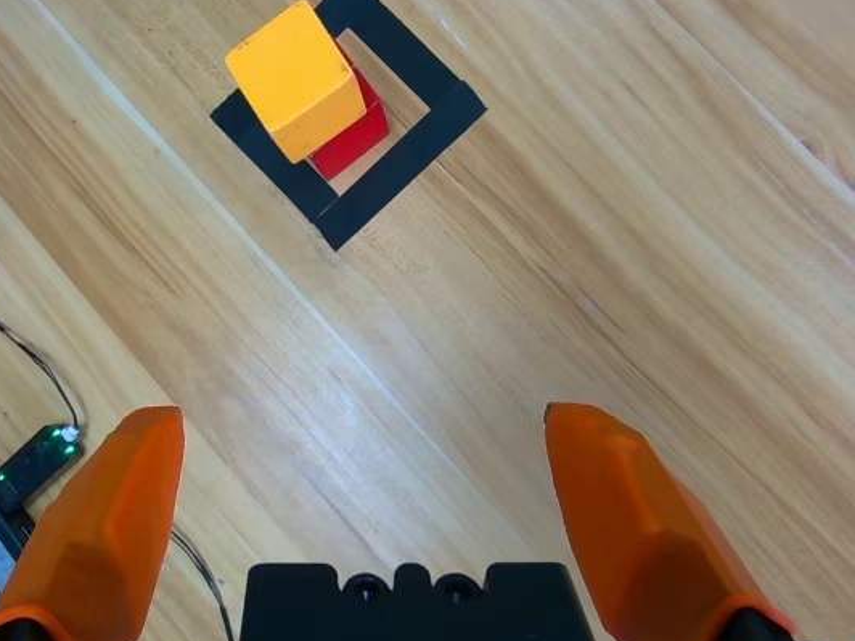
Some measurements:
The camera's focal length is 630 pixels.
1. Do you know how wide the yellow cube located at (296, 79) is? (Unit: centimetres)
4.0 cm
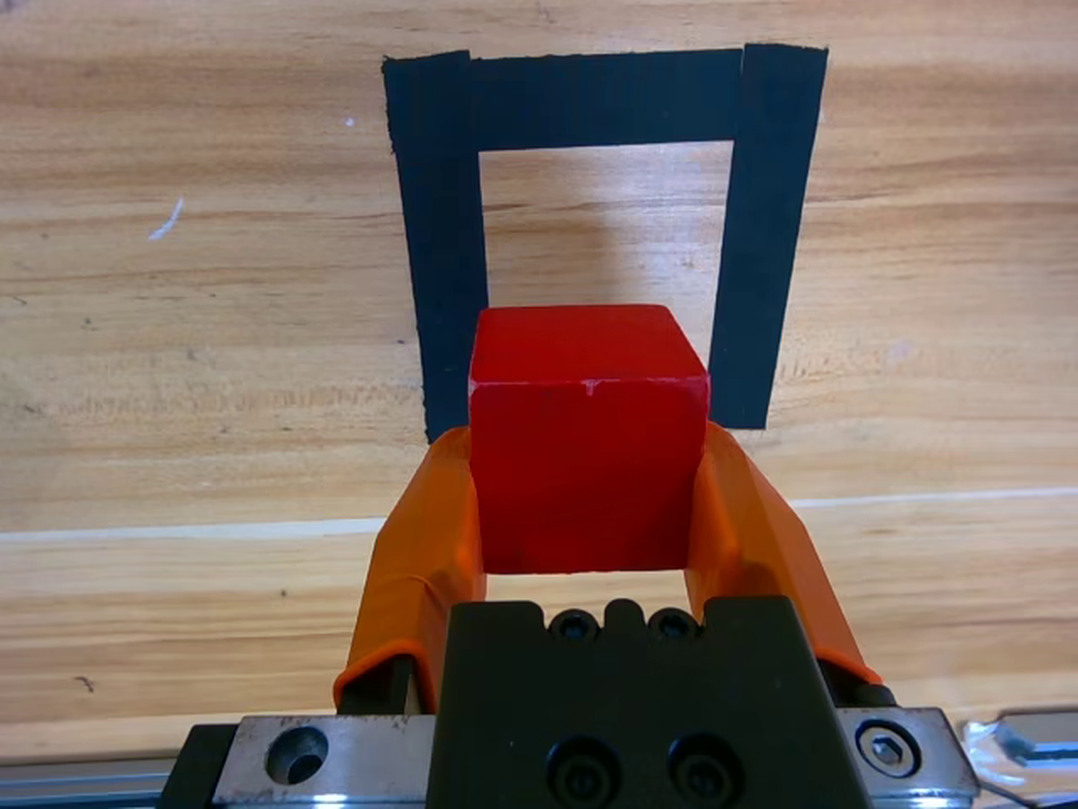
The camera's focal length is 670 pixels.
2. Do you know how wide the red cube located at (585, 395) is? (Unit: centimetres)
3.8 cm
